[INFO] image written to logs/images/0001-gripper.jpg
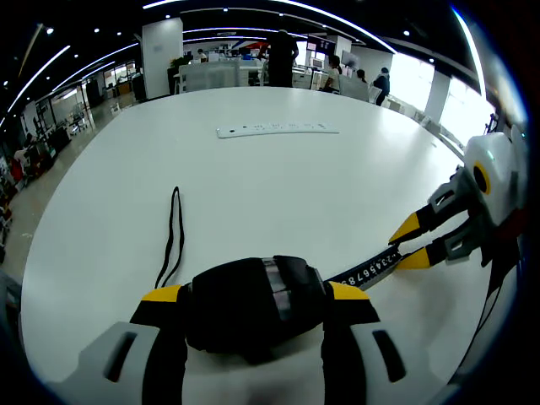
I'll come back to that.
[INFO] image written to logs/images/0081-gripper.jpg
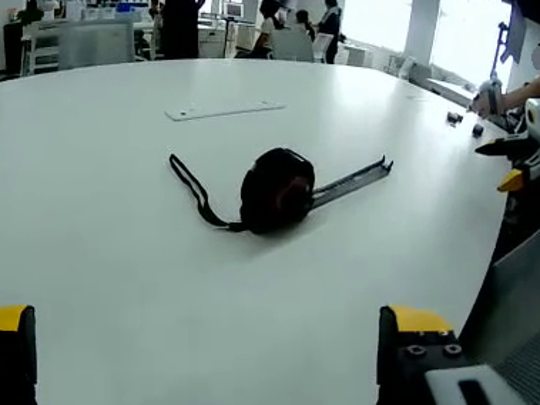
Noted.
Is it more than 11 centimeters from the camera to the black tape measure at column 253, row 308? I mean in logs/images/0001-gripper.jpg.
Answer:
No
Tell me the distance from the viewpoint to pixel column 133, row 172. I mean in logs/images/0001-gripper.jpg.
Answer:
24.4 centimeters
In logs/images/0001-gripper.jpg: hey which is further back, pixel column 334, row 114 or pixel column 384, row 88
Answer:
Pixel column 384, row 88
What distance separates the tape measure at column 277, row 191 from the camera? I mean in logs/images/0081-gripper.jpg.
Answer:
30.7 centimeters
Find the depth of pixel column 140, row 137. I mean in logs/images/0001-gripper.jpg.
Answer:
33.6 centimeters
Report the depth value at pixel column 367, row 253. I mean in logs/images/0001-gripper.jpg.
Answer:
17.2 centimeters
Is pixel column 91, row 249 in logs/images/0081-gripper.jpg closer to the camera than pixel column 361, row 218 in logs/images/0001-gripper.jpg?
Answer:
No
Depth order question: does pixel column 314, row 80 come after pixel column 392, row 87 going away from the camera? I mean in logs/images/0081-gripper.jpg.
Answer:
No
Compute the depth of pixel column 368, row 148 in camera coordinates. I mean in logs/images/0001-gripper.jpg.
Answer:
36.5 centimeters
